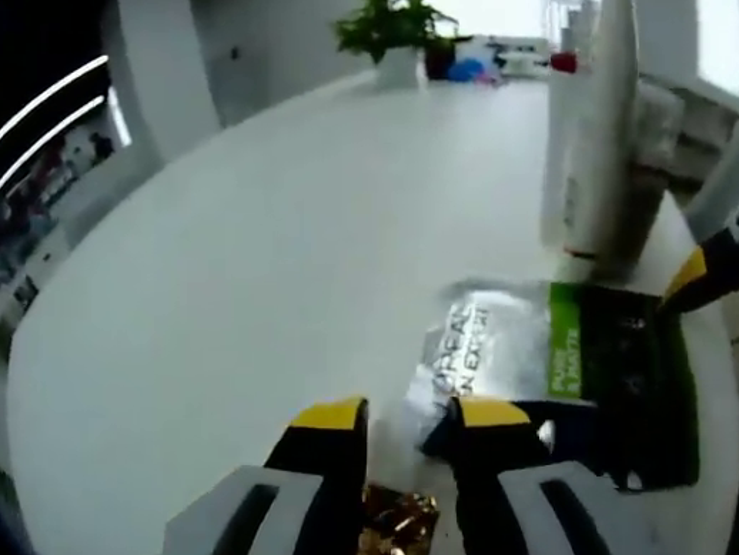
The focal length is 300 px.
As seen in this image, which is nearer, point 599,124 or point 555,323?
point 599,124

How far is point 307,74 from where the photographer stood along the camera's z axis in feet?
7.111

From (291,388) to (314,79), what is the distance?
2.723m

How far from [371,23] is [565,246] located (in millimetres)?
921

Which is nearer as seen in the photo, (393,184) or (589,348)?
(589,348)

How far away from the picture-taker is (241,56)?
7.008ft

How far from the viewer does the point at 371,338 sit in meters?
0.169

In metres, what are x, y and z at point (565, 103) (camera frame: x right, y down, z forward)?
(0.101, -0.092, 0.115)

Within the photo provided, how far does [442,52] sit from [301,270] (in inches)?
36.61

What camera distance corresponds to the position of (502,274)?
0.587ft

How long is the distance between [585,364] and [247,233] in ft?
0.982

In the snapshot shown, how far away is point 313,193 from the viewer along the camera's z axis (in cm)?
31.7

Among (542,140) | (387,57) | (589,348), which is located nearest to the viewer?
(589,348)

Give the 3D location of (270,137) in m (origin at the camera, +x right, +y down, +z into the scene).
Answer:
(-0.219, -0.296, 0.579)

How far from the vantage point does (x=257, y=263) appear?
24.7 cm

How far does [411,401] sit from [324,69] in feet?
8.820

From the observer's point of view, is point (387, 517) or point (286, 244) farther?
point (286, 244)

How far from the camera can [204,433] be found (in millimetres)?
142

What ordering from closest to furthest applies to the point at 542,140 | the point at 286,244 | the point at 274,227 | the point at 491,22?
the point at 286,244 < the point at 274,227 < the point at 542,140 < the point at 491,22

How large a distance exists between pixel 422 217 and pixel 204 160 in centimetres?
62.2

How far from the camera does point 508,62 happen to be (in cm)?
76.3

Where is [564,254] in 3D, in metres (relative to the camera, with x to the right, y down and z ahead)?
(0.112, -0.013, 0.150)

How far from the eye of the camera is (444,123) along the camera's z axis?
421 mm
